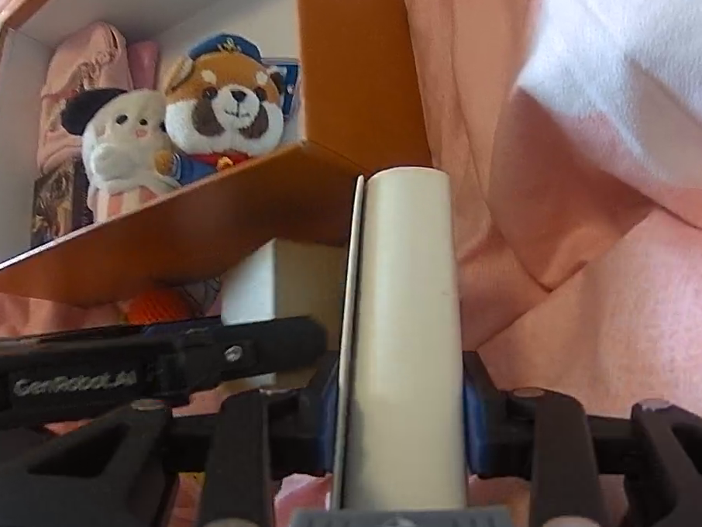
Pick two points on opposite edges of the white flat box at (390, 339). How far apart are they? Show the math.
Physical span ≈ 2.3 cm
Edges: (352, 340), (460, 338)
Apparent span = √((460 − 352)² + (340 − 338)²) = 108 px
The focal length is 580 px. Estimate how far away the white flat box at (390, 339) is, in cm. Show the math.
Distance = focal length × physical span / apparent span = 580 × 2.3 / 108 = 12.4 cm
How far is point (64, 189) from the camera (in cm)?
35.3
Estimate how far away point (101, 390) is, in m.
0.140
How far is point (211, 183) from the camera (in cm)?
20.4
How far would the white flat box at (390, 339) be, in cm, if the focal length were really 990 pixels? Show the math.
Distance = focal length × physical span / apparent span = 990 × 2.3 / 108 = 21.1 cm
